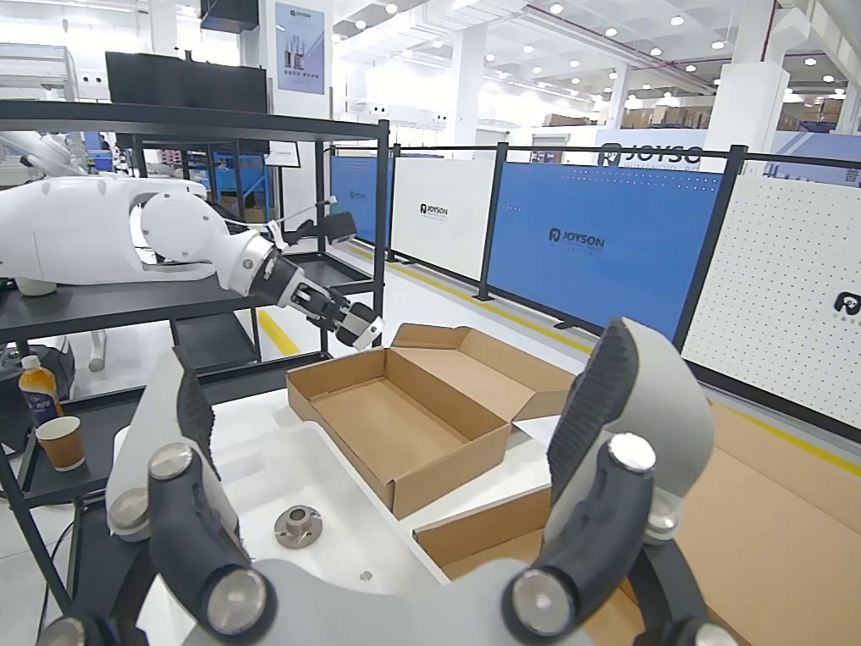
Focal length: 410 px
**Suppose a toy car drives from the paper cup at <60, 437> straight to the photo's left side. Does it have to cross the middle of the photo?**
no

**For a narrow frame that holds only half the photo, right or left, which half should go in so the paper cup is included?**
left

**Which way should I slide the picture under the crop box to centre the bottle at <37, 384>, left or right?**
right

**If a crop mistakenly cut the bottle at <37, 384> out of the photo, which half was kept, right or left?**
right

